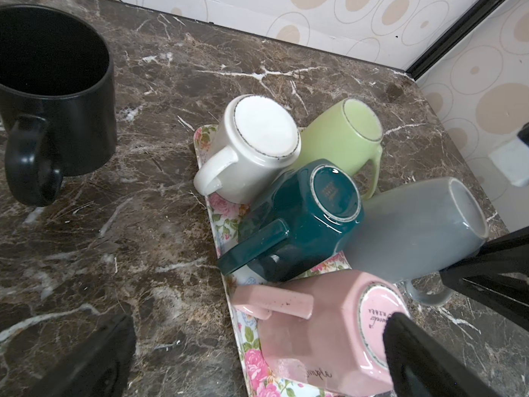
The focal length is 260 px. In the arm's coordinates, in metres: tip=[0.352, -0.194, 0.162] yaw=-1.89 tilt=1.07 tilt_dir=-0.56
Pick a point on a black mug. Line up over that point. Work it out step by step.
Black mug: pixel (46, 86)
Spot straight below the gripper: (180, 345)
Gap right in the picture ≈ -0.152 m
Gap up in the picture ≈ 0.182 m
Picture right, in the arm's axes = (cos(yaw), sin(yaw)) = (cos(-1.89), sin(-1.89)) = (-0.314, -0.949)
Picture up, in the arm's axes = (-sin(yaw), cos(yaw)) = (0.949, -0.314)
Move = gap right × picture right + gap up × picture up = -0.152 × (-0.314, -0.949) + 0.182 × (0.949, -0.314) = (0.220, 0.087) m
Goal = tip + move = (0.352, -0.194) + (0.220, 0.087) = (0.572, -0.107) m
Distance to move = √(0.220² + 0.087²) = 0.237 m
Lined up already (within 0.02 m)? 0.237 ≥ 0.02, so no
